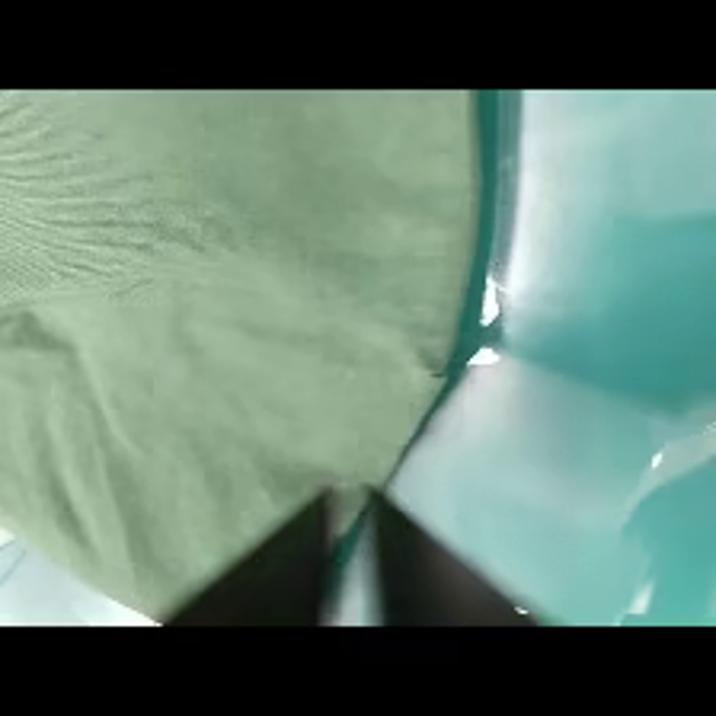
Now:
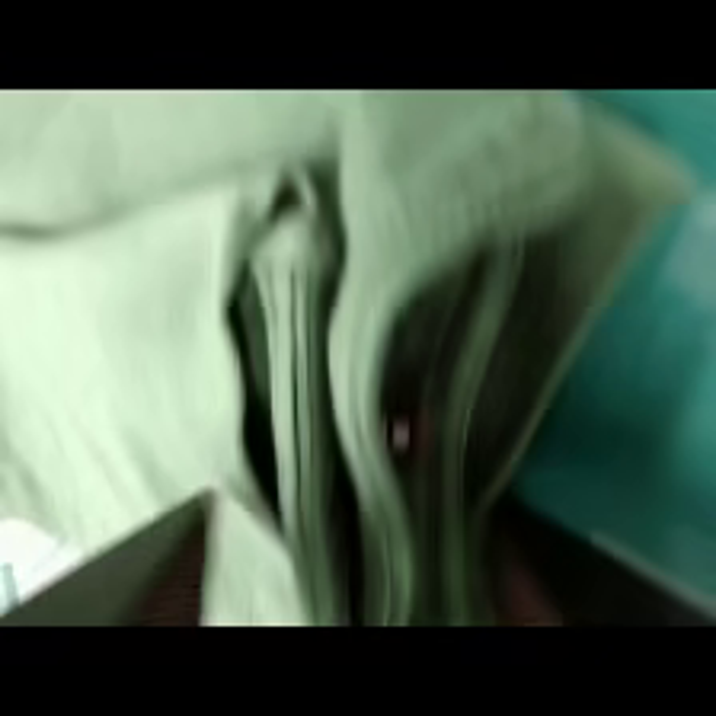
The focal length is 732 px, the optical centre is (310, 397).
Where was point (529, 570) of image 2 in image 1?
on the gripper
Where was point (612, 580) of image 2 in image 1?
on the gripper
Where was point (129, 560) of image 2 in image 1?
on the gripper
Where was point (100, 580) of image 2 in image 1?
on the gripper
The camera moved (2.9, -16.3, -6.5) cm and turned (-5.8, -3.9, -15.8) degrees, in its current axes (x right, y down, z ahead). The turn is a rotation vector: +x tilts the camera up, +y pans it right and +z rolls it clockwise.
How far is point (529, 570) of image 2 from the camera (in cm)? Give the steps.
Same point in image 1: it moves with the camera, so can't triangulate
Depth: about 13.0 cm
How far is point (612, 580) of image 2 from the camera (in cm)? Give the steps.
Same point in image 1: it moves with the camera, so can't triangulate
Depth: about 11.6 cm
